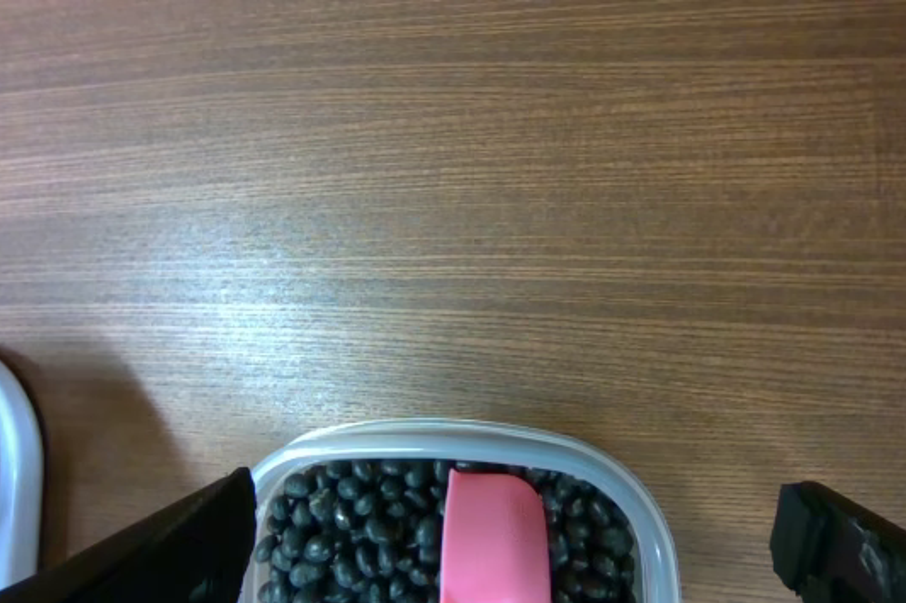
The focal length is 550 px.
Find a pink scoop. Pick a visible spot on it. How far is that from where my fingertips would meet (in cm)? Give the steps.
Where the fingertips would meet: pixel (522, 506), depth ≈ 9.5 cm
Pink scoop: pixel (497, 574), depth ≈ 17.6 cm
Forward = object depth - fingertip depth = 17.6 - 9.5 = 8.1 cm
Right of the fingertips ≈ -0.8 cm
Down from the fingertips ≈ 5.2 cm
Straight-line distance = sqrt(forward^2 + right^2 + down^2) = sqrt(8.1^2 + (-0.8)^2 + 5.2^2) = 9.7 cm
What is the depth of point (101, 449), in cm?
30.3
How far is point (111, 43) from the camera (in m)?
0.330
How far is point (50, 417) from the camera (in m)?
0.313
